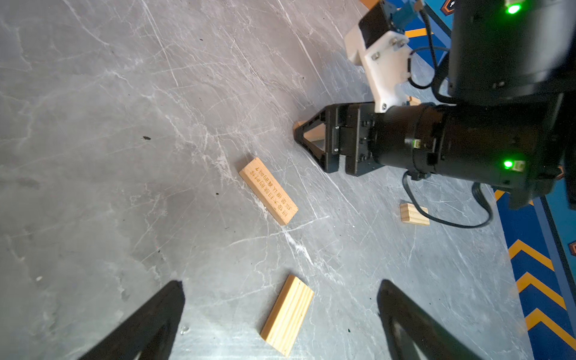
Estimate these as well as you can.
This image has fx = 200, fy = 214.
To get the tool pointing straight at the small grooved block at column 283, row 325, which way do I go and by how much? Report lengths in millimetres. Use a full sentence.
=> Relative to where the gripper currently aims, the small grooved block at column 283, row 325 lies 3 mm to the right and 121 mm down.
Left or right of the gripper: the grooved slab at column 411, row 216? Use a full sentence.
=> To grasp the grooved slab at column 411, row 216, the jaws have to slide right.
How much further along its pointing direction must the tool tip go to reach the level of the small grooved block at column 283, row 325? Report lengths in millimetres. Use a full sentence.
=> The approach-axis offset between the TCP and the small grooved block at column 283, row 325 is 52 mm.
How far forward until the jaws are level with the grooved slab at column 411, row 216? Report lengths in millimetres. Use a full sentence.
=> Projected onto the approach axis, the distance from the fingertips to the grooved slab at column 411, row 216 comes to 211 mm.
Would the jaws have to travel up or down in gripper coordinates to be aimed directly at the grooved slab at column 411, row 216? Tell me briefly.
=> It's down.
